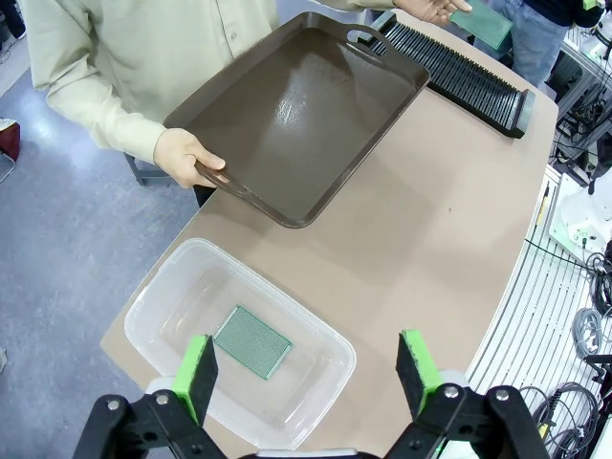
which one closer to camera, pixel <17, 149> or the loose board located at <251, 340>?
the loose board located at <251, 340>
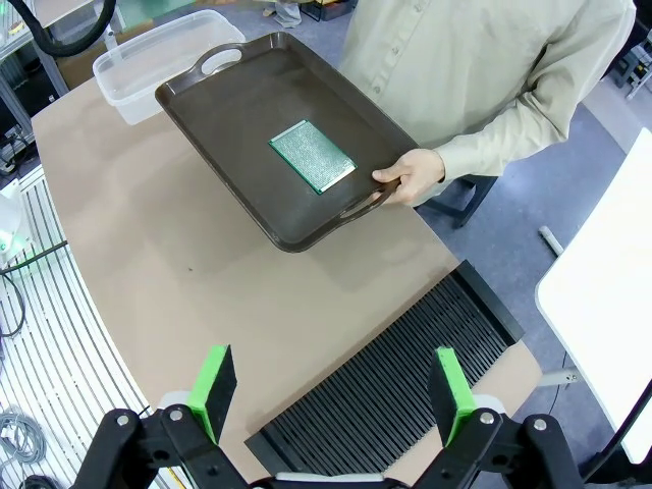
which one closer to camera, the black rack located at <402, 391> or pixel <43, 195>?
the black rack located at <402, 391>
